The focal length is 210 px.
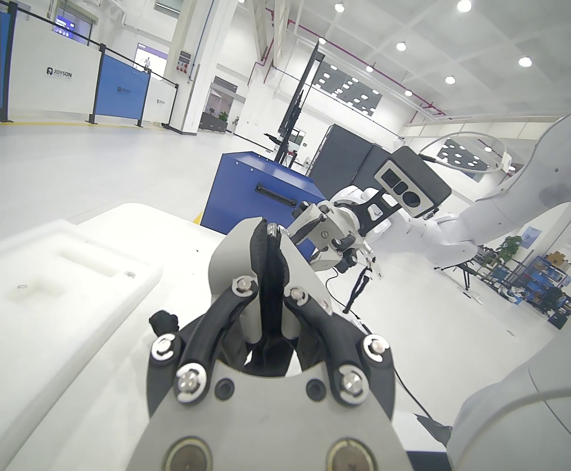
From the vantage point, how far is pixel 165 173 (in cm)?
272.3

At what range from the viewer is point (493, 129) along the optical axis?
470.0 cm

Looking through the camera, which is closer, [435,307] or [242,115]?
[435,307]

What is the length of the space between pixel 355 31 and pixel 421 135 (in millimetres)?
3551

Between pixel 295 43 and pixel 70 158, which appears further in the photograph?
pixel 295 43

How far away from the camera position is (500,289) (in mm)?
4844

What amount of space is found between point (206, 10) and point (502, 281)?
926.5 centimetres

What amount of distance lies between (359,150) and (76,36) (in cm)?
457.9

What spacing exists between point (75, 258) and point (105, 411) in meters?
0.228

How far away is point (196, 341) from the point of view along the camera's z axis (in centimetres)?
6.7

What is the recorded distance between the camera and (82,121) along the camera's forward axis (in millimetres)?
3176

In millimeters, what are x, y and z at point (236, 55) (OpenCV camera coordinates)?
(-1106, -5510, 6130)

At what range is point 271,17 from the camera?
5.443 metres

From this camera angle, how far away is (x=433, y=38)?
3.812 meters

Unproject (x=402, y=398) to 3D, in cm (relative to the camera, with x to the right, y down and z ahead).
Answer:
(74.7, 92.4, 117.4)

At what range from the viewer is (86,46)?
2.601m

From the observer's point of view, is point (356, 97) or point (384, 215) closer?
point (384, 215)

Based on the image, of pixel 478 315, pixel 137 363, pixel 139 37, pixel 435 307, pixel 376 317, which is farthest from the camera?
pixel 139 37

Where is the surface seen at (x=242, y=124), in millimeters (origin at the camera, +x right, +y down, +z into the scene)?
(-1032, -3806, 6976)

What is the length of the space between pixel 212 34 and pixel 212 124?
2.685 meters

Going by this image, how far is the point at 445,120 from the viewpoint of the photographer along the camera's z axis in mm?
5874

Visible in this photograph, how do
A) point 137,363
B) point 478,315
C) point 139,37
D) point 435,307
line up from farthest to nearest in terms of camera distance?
point 139,37, point 478,315, point 435,307, point 137,363

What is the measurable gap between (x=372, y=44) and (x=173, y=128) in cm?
540.4
